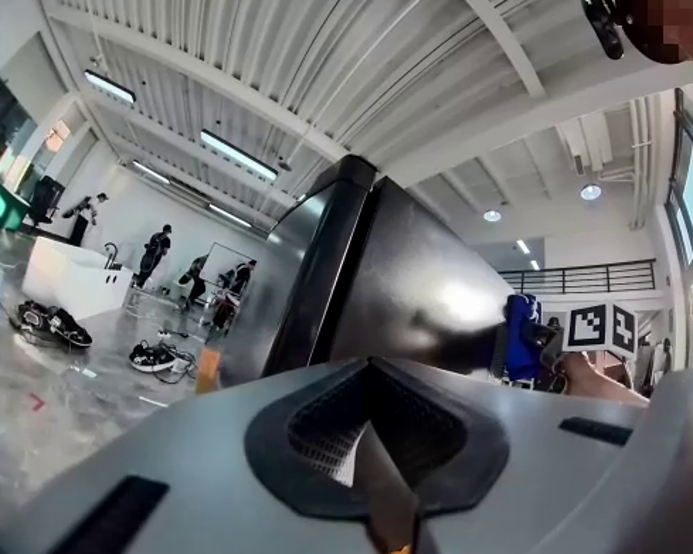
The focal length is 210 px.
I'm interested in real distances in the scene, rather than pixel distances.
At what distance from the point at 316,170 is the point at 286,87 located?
4.293 feet

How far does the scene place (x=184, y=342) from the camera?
2687mm

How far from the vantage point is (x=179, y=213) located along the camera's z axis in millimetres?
4164

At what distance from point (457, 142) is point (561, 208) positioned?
17.394ft

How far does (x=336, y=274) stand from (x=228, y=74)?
2.837 meters

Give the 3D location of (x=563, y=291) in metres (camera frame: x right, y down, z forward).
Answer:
(5.603, 0.531, 4.039)

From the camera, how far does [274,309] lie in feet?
0.569

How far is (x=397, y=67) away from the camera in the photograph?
118.6cm

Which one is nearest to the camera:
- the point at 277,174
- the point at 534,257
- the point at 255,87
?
the point at 255,87

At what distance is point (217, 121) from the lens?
2358 millimetres

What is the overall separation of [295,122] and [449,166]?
1.700m

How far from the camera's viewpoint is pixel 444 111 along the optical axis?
1.417 meters

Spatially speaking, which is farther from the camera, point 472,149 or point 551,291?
point 551,291

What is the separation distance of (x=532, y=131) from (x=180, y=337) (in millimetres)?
4586

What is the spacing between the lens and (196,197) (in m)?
4.281

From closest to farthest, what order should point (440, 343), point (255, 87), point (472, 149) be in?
1. point (440, 343)
2. point (472, 149)
3. point (255, 87)

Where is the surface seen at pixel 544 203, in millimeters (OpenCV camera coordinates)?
(5413, -1913, 4241)

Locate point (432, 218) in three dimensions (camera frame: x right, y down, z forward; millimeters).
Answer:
(96, -64, 220)

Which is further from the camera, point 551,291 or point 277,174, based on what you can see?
point 551,291

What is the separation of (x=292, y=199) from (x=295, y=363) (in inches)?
165.48

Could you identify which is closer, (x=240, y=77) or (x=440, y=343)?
(x=440, y=343)

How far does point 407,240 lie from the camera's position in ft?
0.646

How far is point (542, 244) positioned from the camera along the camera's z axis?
462.5 cm
